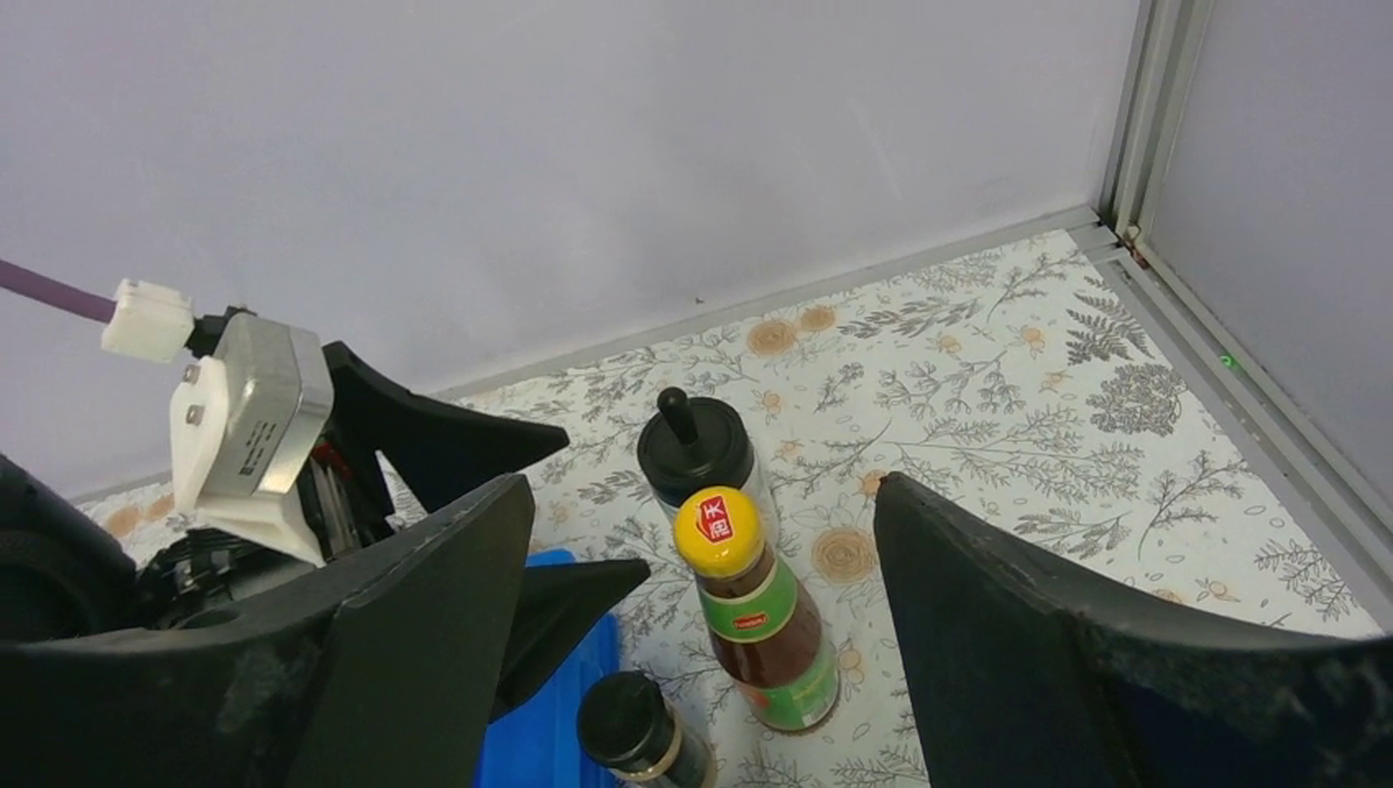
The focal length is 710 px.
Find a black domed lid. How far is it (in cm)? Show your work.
Position in the image: (694, 442)
Edge pixels: (637, 457), (742, 426)
Size in pixels = √((742 - 637)² + (457 - 426)²) = 109 px
Real size ≈ 6.2 cm
Depth = focal length · real size / size in pixels = 710 · 6.2 / 109 = 40.4 cm
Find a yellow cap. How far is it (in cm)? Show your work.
Position in the image: (718, 537)
Edge pixels: (718, 488), (718, 577)
Size in pixels = 577 - 488 = 89 px
Real size ≈ 3.3 cm
Depth = focal length · real size / size in pixels = 710 · 3.3 / 89 = 26.3 cm
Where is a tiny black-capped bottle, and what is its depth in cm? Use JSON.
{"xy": [641, 742], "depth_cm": 30.1}
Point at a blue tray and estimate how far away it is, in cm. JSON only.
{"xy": [529, 755], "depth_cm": 41.1}
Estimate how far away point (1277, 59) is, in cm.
41.5
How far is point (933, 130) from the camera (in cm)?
53.9
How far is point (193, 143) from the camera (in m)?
0.47
